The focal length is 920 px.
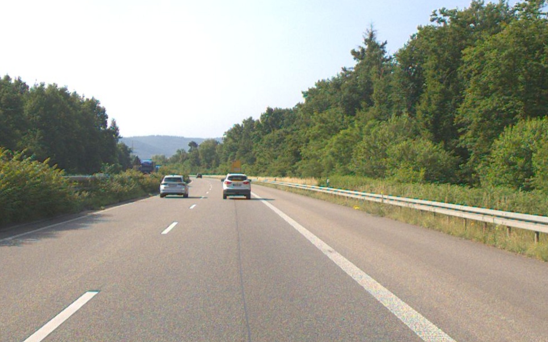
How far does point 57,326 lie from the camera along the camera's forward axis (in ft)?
30.3

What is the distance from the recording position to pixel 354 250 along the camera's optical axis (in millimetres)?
19268

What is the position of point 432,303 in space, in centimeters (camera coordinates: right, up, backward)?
(195, -155, -1135)

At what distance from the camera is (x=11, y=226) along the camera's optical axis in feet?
84.4

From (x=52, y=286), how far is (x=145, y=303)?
7.21 feet

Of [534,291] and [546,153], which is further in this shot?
[546,153]

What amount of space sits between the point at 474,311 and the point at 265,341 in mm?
3156

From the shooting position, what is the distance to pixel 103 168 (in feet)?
173

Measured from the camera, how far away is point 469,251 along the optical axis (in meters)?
18.9

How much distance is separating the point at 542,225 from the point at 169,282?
883cm

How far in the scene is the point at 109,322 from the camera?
31.3ft

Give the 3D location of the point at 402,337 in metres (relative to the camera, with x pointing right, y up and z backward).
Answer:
(1.24, -1.54, -8.92)

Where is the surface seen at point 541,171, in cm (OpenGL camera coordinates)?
(1201, -2, -4138)

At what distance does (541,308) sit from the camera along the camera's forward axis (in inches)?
430

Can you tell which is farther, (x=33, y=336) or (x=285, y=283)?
(x=285, y=283)

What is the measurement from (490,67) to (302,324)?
6131cm

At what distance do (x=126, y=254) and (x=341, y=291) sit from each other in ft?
21.2

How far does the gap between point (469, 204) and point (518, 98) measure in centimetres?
4079

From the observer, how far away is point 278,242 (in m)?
21.2

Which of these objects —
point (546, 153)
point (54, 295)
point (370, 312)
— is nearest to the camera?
point (370, 312)

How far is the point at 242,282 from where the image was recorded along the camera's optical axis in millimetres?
13374

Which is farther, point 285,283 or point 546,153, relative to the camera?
point 546,153

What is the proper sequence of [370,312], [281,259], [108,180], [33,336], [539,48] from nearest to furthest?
[33,336] → [370,312] → [281,259] → [108,180] → [539,48]
